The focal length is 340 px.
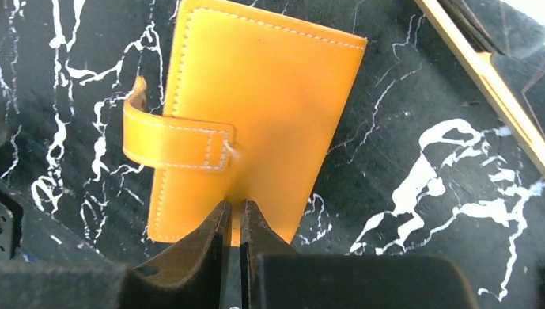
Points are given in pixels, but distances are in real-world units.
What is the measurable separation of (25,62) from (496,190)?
10.55 inches

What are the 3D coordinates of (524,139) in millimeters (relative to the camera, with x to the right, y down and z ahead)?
(93, -5, 132)

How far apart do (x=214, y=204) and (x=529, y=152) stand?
0.127 m

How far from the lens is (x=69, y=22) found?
0.616 feet

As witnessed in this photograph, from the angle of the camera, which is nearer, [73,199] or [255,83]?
[255,83]

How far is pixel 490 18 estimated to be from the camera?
10.5cm

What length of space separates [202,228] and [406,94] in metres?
0.100

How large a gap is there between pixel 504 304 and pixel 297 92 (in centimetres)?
14.2

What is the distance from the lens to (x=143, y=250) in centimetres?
23.5

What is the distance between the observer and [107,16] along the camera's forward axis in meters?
0.179

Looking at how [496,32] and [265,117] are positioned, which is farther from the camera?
[265,117]

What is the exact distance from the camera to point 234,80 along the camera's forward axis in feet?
0.402

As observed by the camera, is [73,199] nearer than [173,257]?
No

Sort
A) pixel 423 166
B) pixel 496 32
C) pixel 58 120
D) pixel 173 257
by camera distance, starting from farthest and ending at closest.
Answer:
pixel 58 120 → pixel 423 166 → pixel 496 32 → pixel 173 257

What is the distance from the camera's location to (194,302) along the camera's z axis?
2.54 inches

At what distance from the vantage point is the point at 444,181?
0.154m

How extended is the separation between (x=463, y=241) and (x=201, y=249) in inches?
5.09

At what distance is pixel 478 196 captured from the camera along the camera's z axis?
15.1cm

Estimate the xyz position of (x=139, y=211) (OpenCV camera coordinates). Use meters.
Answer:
(-0.089, 0.038, 0.222)

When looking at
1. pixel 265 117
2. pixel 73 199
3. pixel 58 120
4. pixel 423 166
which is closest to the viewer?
pixel 265 117

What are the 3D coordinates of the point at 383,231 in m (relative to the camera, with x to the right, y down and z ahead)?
(0.054, 0.038, 0.171)

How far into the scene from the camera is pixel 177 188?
0.137 meters

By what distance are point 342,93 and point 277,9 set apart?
0.048 metres
